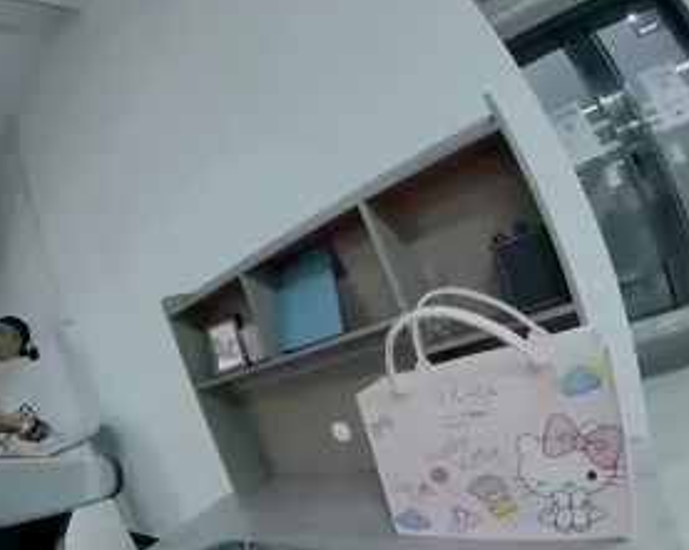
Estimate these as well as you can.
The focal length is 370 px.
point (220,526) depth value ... 729 millimeters
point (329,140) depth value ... 823 millimeters
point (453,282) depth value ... 728 millimeters
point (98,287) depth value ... 1334 millimeters
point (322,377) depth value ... 886 millimeters
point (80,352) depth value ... 1480 millimeters
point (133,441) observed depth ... 1332 millimeters
